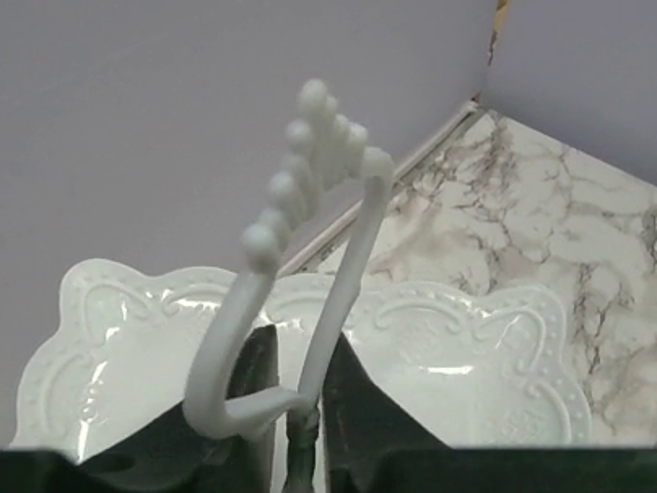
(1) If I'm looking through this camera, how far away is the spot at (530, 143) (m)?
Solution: 0.724 meters
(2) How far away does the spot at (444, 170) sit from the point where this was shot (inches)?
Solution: 26.5 inches
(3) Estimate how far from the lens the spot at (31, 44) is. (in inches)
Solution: 11.0 inches
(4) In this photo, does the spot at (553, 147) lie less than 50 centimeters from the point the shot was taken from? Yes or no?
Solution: No
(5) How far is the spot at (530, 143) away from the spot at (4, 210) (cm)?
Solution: 57.7 centimeters
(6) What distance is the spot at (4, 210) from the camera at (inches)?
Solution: 12.0 inches
